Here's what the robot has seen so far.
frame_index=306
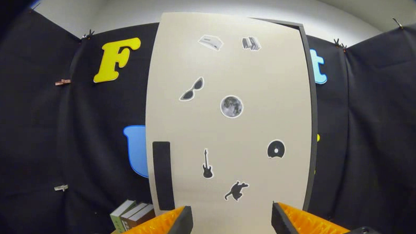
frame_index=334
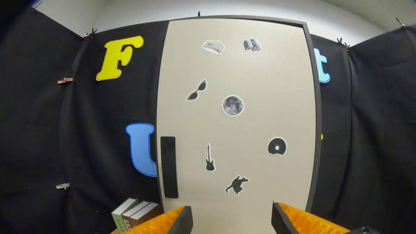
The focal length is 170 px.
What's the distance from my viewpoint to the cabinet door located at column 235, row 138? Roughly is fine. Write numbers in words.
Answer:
three hundred forty-nine millimetres
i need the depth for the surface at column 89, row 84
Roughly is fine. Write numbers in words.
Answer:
eight hundred eighty millimetres
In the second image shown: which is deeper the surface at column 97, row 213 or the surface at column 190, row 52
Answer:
the surface at column 97, row 213
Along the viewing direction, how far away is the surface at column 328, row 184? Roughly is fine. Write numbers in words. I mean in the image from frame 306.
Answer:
nine hundred thirty-two millimetres
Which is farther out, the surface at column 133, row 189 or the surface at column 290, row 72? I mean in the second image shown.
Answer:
the surface at column 133, row 189
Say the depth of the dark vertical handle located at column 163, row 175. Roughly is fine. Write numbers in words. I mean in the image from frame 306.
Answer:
three hundred four millimetres
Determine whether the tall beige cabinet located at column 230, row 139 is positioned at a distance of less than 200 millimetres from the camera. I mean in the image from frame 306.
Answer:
no
